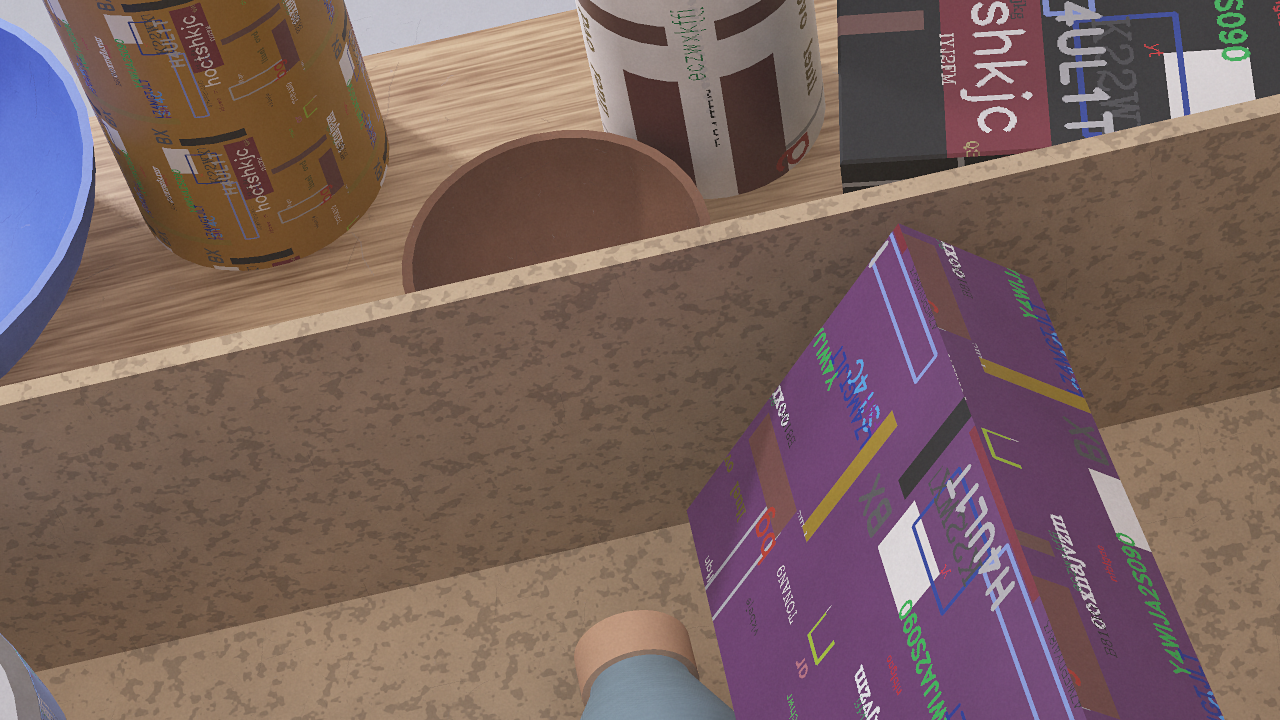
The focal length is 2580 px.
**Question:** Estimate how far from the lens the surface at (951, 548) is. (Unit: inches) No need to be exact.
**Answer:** 20 in

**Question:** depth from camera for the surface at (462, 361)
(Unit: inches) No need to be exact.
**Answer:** 25 in

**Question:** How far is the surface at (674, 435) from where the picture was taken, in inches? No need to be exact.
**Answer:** 26 in

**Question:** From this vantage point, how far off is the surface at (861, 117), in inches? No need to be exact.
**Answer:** 26 in

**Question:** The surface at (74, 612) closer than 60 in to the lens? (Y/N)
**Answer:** Y

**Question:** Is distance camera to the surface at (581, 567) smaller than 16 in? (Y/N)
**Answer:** N

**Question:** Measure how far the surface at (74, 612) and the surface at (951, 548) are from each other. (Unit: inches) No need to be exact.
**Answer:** 11 in

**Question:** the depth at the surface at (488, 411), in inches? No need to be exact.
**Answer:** 25 in

